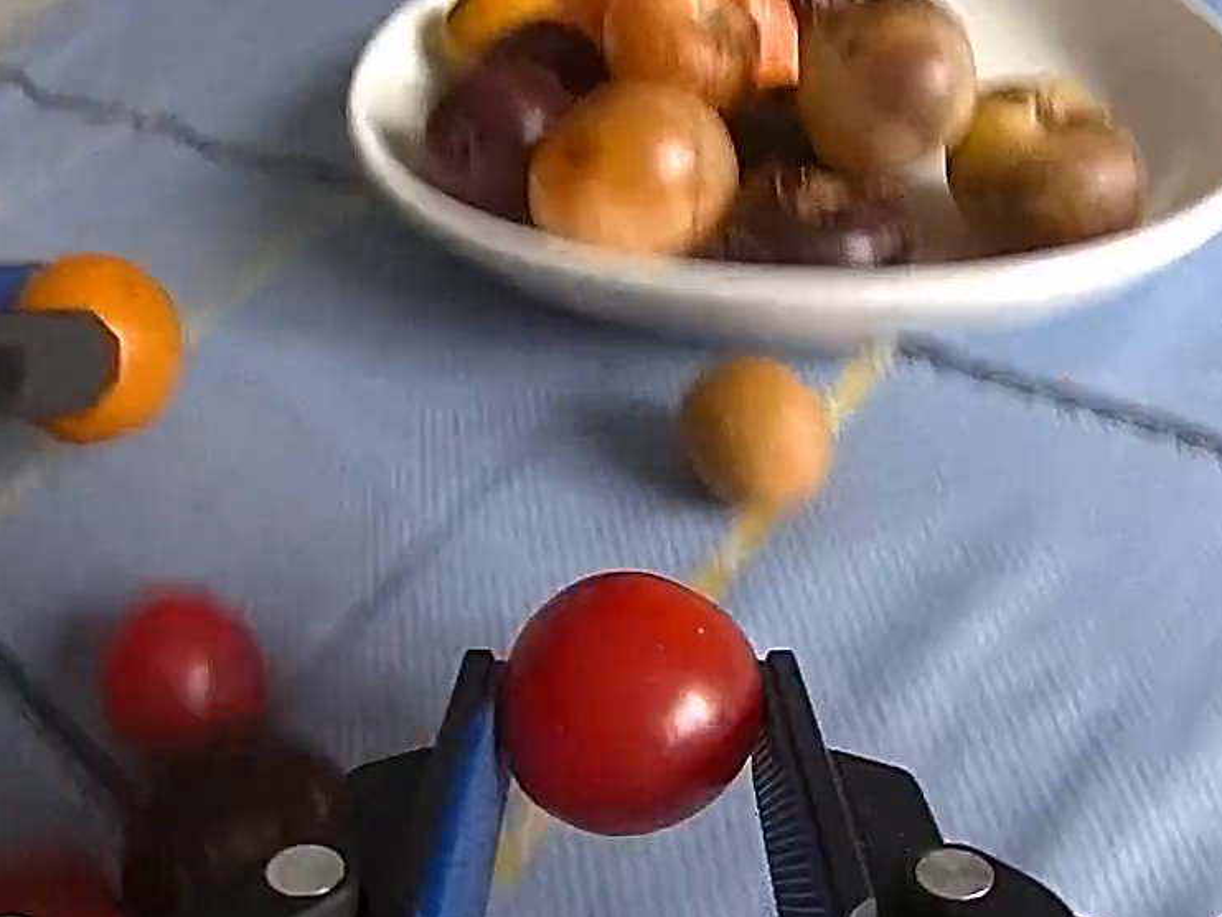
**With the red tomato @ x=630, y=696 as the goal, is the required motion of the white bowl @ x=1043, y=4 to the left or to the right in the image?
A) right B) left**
B

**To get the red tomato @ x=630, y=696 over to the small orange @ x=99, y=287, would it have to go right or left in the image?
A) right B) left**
B

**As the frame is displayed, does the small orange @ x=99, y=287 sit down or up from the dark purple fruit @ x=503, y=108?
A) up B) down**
B

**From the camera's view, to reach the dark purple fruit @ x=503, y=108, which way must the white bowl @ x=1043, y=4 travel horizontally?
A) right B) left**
B

